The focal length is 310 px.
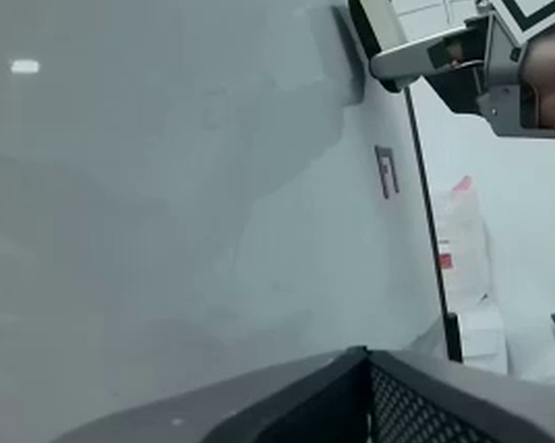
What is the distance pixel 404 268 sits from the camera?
33.0cm

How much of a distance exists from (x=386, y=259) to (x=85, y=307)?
25.7 cm

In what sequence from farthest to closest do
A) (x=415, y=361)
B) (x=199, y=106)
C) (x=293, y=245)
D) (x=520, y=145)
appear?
(x=520, y=145)
(x=293, y=245)
(x=199, y=106)
(x=415, y=361)

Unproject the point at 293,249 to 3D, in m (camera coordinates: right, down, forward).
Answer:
(0.009, 0.017, 0.191)

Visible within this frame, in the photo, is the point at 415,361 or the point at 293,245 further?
the point at 293,245

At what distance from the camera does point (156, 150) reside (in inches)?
5.18

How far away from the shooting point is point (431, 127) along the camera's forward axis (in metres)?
1.129

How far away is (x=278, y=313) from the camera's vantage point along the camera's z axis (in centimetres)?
17.5

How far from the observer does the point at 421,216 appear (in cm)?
39.7

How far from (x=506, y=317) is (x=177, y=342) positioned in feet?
4.472

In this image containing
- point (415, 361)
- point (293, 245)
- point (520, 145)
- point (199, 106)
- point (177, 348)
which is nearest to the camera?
point (415, 361)

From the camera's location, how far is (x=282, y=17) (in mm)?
205

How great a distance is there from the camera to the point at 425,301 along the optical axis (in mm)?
375

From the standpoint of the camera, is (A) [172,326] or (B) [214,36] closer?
(A) [172,326]

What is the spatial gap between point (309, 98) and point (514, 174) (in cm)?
116.4

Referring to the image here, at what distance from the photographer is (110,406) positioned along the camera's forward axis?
0.105 meters

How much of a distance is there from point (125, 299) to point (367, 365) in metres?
0.091

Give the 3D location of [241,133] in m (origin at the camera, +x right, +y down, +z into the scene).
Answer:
(-0.021, -0.047, 0.169)

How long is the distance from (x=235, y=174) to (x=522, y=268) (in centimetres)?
129.3

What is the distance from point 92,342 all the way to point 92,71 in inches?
3.87

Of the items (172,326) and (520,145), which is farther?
(520,145)

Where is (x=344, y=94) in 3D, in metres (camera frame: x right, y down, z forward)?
(0.058, -0.117, 0.266)

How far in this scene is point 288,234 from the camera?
0.623ft
